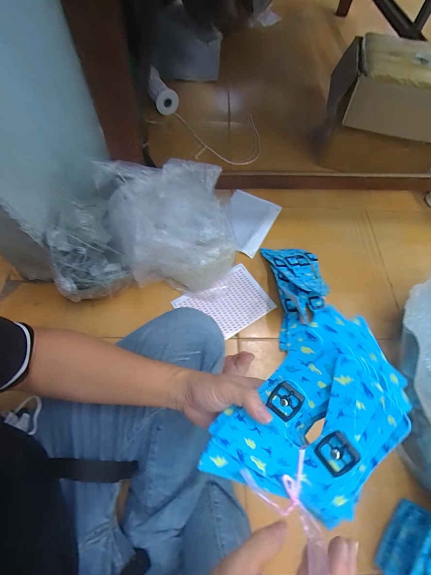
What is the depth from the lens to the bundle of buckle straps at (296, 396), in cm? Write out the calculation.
Edges: (368, 325), (260, 488)
Real span across the view ~ 20.2 cm
Span in pixels = sqrt((368 - 260)**2 + (488 - 325)**2) = 196 px
Focal length ~ 270 px
Depth = focal length * real span / span in pixels = 270 * 20.2 / 196 = 27.8 cm
